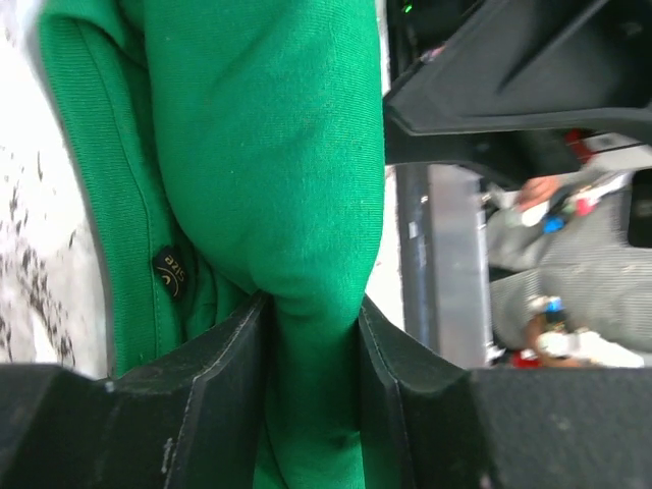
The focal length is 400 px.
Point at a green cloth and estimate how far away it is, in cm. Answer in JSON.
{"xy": [234, 112], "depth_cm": 10.8}
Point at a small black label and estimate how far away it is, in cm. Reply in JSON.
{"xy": [166, 262], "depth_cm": 13.2}
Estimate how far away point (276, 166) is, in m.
0.107
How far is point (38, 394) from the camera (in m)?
0.033
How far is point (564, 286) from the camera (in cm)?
107.0
